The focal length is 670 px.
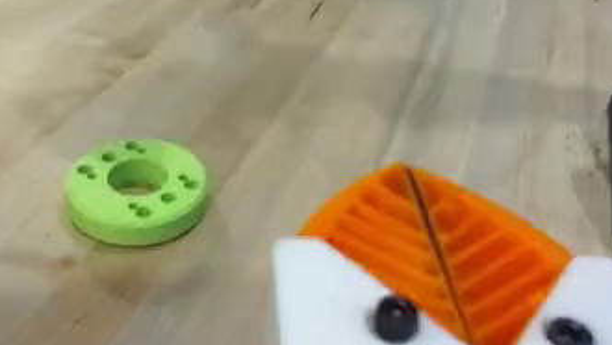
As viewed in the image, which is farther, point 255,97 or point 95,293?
point 255,97

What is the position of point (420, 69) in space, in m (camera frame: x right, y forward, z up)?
(0.100, 0.607, 0.091)

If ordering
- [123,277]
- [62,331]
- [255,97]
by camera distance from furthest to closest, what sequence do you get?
[255,97] > [123,277] > [62,331]

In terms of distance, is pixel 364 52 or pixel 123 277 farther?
pixel 364 52

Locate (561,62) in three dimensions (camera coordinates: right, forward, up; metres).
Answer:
(0.233, 0.642, 0.102)

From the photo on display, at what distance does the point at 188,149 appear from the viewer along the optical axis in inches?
18.82

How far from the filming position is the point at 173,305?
363 mm

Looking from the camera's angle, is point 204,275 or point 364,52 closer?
point 204,275

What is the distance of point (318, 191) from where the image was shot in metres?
0.45

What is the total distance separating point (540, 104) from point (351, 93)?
15.6 centimetres

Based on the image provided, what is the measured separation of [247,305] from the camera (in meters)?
0.37

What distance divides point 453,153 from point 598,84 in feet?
0.63

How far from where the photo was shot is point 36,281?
364 millimetres

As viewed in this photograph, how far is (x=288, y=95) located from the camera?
55.0cm

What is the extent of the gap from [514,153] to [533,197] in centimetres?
5.2

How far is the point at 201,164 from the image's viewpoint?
42.8 cm

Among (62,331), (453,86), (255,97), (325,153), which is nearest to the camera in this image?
(62,331)

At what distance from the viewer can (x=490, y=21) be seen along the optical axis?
0.70 meters

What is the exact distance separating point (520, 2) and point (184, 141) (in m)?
0.45

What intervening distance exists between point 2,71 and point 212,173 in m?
0.22

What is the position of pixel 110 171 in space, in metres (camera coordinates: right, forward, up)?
(-0.123, 0.414, 0.001)

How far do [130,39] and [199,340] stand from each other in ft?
1.14

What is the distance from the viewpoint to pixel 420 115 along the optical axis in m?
0.54
